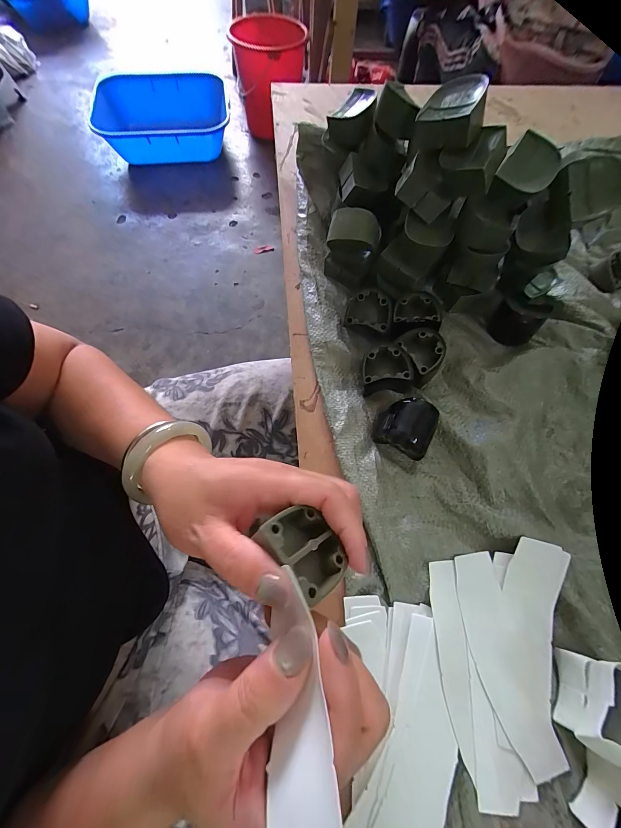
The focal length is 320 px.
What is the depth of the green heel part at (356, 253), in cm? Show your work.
Endpoints: (361, 208), (344, 286)
Physical size ~ 8.1 cm
Size in pixels = sqrt((361 - 344)**2 + (286 - 208)**2) = 80 px
Depth = focal length * physical size / size in pixels = 320 * 8.1 / 80 = 32.4 cm
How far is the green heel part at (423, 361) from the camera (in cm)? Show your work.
Endpoints: (406, 331), (429, 381)
Physical size ~ 5.3 cm
Size in pixels = sqrt((429 - 406)**2 + (381 - 331)**2) = 55 px
Depth = focal length * physical size / size in pixels = 320 * 5.3 / 55 = 30.8 cm
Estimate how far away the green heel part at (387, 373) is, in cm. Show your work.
Endpoints: (392, 343), (392, 391)
Physical size ~ 4.5 cm
Size in pixels = 391 - 343 = 48 px
Depth = focal length * physical size / size in pixels = 320 * 4.5 / 48 = 30.0 cm
